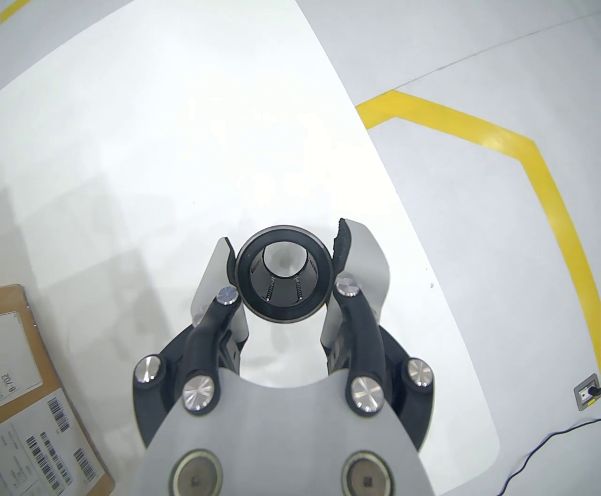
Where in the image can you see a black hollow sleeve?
(281, 295)

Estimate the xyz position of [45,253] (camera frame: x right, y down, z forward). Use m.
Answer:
(-0.245, 0.015, 0.207)

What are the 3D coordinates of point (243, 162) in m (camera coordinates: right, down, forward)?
(-0.043, -0.068, 0.200)

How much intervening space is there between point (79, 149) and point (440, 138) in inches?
37.72

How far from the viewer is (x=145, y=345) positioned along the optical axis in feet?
0.667

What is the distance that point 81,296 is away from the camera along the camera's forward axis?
206 millimetres

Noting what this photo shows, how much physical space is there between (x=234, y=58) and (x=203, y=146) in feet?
0.290

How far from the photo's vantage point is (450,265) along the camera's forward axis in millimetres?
747

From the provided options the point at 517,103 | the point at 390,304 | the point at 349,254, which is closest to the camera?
the point at 349,254

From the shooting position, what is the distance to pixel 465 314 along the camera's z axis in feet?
2.423

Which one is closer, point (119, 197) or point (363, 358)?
point (363, 358)

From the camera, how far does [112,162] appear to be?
20.5 centimetres

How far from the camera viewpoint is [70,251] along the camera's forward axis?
0.677 ft

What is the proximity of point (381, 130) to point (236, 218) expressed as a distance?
77.1 cm

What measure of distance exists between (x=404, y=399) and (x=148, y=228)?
8.89 inches

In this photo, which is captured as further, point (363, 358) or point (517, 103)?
point (517, 103)

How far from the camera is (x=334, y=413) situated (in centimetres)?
5.5

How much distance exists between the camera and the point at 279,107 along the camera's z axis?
19.9 centimetres
